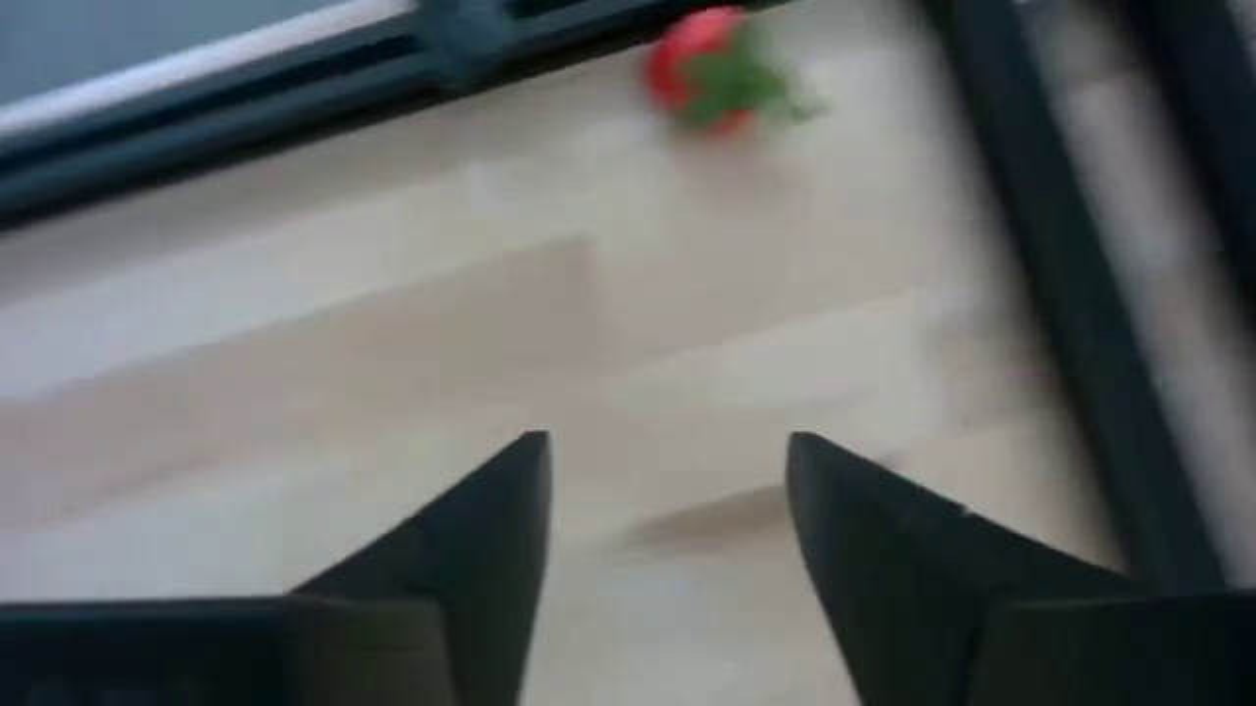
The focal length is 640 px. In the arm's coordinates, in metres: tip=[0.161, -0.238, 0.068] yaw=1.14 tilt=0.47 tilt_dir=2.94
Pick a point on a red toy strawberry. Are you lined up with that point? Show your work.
Red toy strawberry: pixel (705, 73)
Spot straight below the gripper: (694, 441)
Offset right in the image ~ 0.004 m
Offset up in the image ~ 0.097 m
Image right, in the arm's axes = (cos(yaw), sin(yaw)) = (cos(1.14), sin(1.14)) = (0.418, 0.909)
Image up, in the arm's axes = (-sin(yaw), cos(yaw)) = (-0.909, 0.418)
Move = offset right * image right + offset up * image up = 0.004 * (0.418, 0.909) + 0.097 * (-0.909, 0.418) = (-0.087, 0.044) m
New position = tip + move = (0.161, -0.238) + (-0.087, 0.044) = (0.074, -0.194) m
Distance to move = sqrt((-0.087)**2 + 0.044**2) = 0.097 m
Lined up (within 0.02 m)? 0.097 >= 0.02, so no
